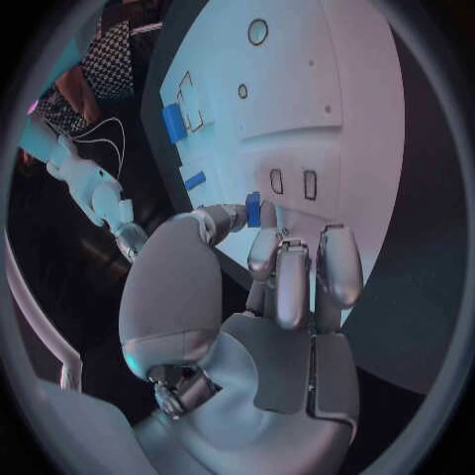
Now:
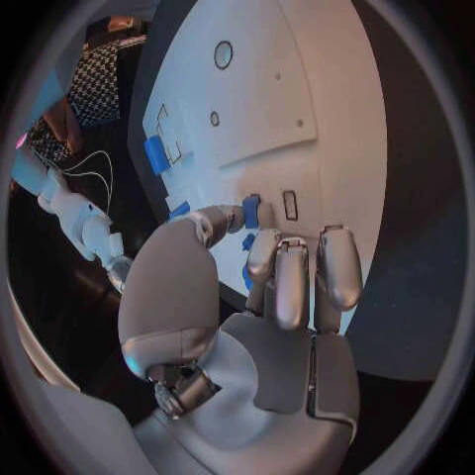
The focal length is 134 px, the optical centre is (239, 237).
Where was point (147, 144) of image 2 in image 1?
[164, 113]
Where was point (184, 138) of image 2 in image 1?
[207, 107]
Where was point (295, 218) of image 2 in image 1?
[313, 198]
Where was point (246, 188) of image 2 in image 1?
[268, 163]
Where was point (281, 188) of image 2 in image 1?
[303, 167]
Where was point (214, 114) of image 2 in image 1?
[242, 86]
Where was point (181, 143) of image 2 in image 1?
[204, 112]
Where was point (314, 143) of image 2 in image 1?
[339, 130]
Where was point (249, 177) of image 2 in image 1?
[272, 153]
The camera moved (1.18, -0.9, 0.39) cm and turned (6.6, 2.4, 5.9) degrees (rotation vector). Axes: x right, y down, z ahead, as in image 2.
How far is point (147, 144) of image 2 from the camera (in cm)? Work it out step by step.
Same point in image 1: (164, 113)
Lens distortion: too large to triangulate
Depth: about 18.8 cm
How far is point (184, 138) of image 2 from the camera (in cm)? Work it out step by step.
Same point in image 1: (207, 107)
Lens distortion: too large to triangulate
Depth: about 15.1 cm
